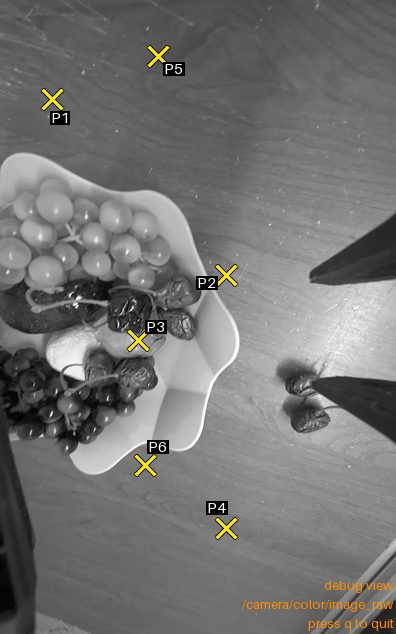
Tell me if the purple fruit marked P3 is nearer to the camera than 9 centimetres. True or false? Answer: False.
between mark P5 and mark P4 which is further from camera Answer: Looks like mark P4.
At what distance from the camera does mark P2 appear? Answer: 22.6 centimetres or so.
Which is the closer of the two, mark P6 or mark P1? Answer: Pretty sure it's mark P1.
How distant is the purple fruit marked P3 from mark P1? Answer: About 21.6 centimetres.
